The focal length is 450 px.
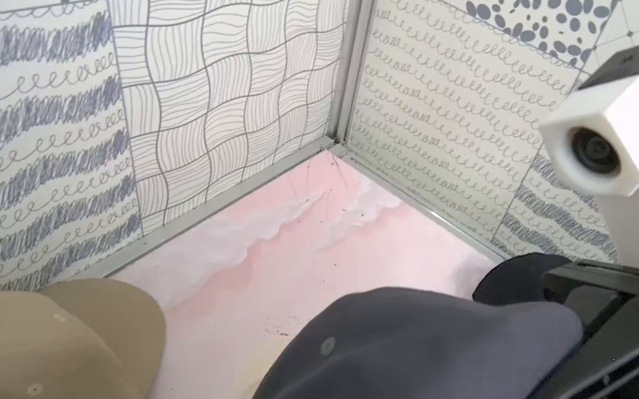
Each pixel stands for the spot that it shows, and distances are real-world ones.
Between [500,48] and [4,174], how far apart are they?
0.585m

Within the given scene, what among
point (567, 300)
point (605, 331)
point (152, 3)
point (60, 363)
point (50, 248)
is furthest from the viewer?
point (50, 248)

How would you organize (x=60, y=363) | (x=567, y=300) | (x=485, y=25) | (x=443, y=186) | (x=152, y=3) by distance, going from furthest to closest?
(x=443, y=186), (x=485, y=25), (x=152, y=3), (x=60, y=363), (x=567, y=300)

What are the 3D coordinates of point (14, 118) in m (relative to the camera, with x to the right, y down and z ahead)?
(-0.251, -0.061, 0.421)

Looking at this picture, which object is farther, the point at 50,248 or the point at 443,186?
the point at 443,186

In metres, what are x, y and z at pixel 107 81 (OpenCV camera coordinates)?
(-0.196, -0.103, 0.469)

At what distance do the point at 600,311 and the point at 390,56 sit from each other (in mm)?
646

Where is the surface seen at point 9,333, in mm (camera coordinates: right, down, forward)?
(-214, 90, 342)

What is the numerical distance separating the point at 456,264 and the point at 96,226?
458 mm

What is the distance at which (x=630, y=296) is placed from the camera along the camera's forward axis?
0.149m

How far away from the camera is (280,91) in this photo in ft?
2.254

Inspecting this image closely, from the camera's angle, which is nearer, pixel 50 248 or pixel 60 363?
pixel 60 363

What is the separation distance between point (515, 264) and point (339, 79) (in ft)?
1.436

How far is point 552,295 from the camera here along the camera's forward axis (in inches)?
7.49

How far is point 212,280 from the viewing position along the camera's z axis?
0.552m

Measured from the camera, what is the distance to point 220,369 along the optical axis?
46.9 cm

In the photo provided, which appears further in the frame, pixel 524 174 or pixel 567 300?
pixel 524 174

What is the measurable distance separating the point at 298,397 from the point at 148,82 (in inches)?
16.57

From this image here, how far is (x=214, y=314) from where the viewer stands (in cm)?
51.7

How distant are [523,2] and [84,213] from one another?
57.9 centimetres

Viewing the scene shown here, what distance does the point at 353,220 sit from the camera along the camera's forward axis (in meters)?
0.666

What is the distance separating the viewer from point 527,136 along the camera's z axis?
2.084 ft

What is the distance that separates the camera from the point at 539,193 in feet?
2.150
